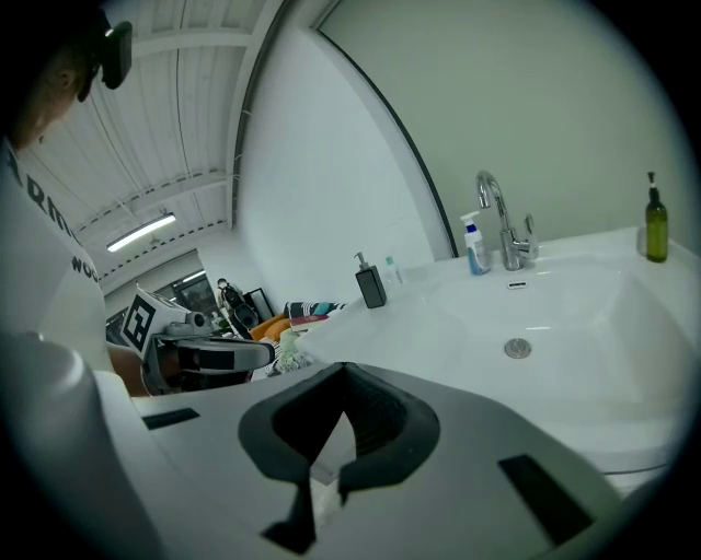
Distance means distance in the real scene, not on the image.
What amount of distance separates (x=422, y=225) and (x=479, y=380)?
0.535m

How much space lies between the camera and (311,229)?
1111 millimetres

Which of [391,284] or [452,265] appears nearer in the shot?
[452,265]

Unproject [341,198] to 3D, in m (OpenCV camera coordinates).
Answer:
(-0.030, -0.440, 0.790)

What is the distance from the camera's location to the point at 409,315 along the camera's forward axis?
1.359ft

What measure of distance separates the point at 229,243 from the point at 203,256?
68.7cm

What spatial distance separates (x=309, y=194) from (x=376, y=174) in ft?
1.748

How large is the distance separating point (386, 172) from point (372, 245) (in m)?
0.331

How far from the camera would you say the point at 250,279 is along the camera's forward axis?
3562 millimetres

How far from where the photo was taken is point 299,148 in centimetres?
83.7

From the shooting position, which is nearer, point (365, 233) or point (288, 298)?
point (365, 233)

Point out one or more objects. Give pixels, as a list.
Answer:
- strip light (141, 231)
- white slatted ceiling (164, 119)

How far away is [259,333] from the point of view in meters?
2.058

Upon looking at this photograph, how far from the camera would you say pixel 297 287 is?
5.890ft

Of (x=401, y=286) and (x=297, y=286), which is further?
(x=297, y=286)

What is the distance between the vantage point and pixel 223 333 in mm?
2901

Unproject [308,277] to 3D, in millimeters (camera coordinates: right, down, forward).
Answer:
(-353, -62, 1479)

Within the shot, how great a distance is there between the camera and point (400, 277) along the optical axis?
0.667 meters
